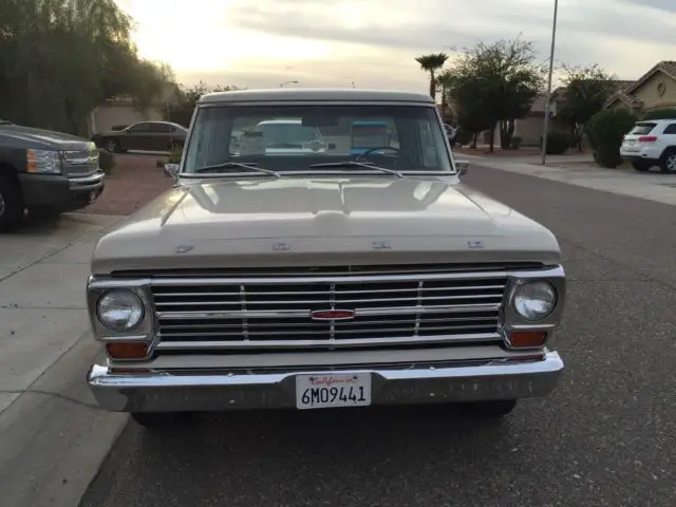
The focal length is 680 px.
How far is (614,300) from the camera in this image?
6.43m

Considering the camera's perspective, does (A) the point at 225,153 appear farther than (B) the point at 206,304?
Yes

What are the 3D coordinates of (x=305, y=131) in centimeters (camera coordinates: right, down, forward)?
(-21, -81, 454)

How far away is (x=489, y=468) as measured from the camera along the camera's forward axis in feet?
11.1

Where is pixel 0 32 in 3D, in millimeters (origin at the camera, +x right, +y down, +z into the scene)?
(-8302, -5444, 16766)

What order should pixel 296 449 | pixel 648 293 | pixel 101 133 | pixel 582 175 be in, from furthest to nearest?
pixel 101 133
pixel 582 175
pixel 648 293
pixel 296 449

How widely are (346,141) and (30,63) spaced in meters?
14.9

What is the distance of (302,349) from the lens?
9.81 ft

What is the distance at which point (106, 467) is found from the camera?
135 inches

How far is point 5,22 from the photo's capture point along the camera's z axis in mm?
16672

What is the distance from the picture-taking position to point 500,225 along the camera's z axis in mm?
3074

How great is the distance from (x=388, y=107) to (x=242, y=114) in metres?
0.99

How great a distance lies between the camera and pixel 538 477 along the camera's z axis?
10.8ft

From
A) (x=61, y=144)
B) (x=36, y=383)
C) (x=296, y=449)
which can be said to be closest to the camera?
(x=296, y=449)

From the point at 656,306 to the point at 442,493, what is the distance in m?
3.97

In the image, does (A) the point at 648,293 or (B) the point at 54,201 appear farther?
(B) the point at 54,201

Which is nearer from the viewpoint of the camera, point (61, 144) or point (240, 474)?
point (240, 474)

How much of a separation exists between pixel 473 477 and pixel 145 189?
13.4 m

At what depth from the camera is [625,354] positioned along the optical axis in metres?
4.95

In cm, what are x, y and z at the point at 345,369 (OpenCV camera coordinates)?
(3, 50, 295)

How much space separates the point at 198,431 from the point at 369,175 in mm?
1848

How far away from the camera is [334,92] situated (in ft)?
15.4

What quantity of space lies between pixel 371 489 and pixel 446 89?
42778 mm
